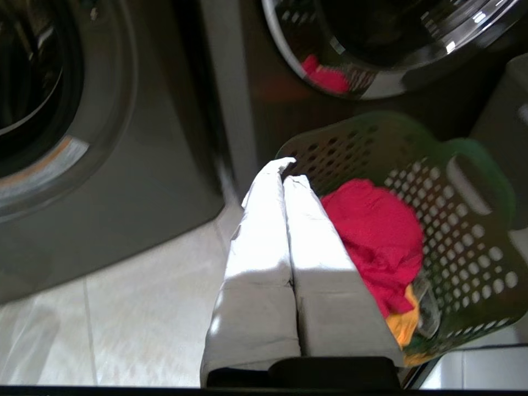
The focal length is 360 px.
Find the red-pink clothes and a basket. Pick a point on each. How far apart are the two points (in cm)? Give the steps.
Red-pink clothes: at (374, 231), depth: about 65.9 cm
Basket: at (446, 220), depth: about 59.8 cm
Offset across the image: about 10.3 cm
Depth offset = 65.9 - 59.8 = 6.1 cm
Total distance = sqrt(offset across the image^2 + depth offset^2) = sqrt(10.3^2 + 6.1^2) = 12.0 cm
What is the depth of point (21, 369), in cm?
74.1
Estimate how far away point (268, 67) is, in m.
0.540
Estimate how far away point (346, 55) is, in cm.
55.2
